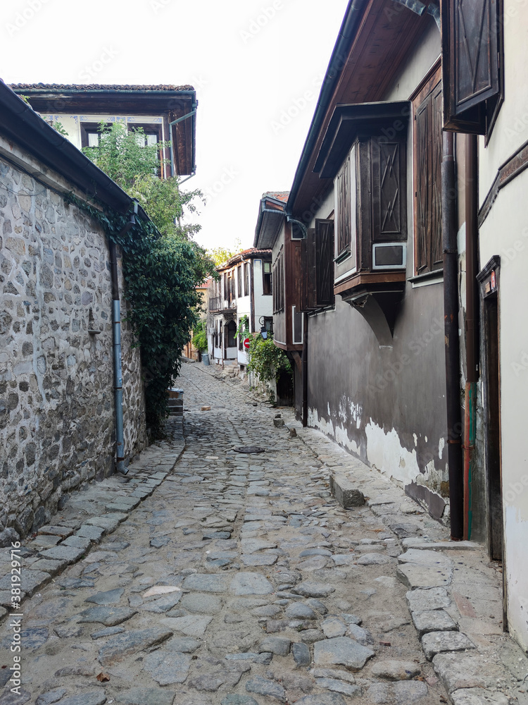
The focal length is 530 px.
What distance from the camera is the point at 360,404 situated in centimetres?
766

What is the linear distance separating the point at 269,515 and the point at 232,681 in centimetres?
287

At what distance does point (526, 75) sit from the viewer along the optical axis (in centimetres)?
238

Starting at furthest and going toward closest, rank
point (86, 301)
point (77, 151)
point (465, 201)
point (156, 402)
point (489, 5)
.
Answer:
point (156, 402) > point (86, 301) > point (77, 151) > point (465, 201) > point (489, 5)

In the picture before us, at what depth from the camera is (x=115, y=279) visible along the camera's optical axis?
23.1 ft

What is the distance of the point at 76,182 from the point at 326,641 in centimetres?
494

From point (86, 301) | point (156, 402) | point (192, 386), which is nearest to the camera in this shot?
point (86, 301)

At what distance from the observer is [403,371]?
18.6ft

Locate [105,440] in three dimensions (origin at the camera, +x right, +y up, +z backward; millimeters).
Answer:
(-1973, -1089, -6551)

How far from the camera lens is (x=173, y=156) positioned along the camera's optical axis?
57.7 feet

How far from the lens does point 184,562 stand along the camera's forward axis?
13.3 ft

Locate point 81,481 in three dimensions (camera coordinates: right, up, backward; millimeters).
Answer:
(-1974, -1388, -5695)

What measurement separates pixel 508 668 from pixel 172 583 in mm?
2170

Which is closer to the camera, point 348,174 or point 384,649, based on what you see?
point 384,649

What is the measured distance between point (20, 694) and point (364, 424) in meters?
5.69

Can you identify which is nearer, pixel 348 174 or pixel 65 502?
pixel 65 502

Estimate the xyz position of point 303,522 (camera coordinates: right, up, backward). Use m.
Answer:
(0.38, -1.63, -5.06)

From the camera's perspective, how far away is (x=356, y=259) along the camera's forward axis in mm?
5895

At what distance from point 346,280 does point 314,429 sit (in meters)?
5.96

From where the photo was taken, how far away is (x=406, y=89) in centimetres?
562

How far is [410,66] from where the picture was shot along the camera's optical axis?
5.46 meters

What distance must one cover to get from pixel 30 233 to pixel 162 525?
2932 mm

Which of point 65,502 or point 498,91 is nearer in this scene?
point 498,91
